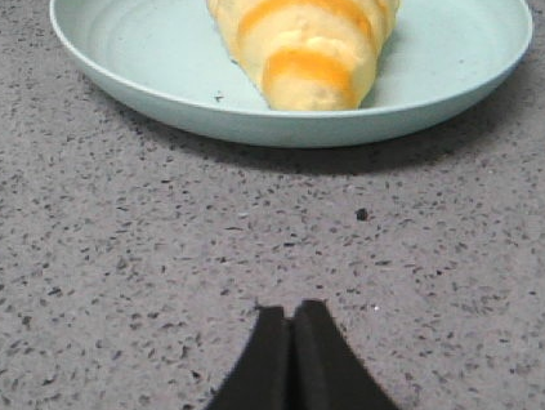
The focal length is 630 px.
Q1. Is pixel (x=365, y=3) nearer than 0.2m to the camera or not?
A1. no

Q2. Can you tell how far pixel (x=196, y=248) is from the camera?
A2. 19.1cm

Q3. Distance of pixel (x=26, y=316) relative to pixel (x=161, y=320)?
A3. 3.5cm

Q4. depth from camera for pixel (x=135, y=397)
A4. 15.4cm

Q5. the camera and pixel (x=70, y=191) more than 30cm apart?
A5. no

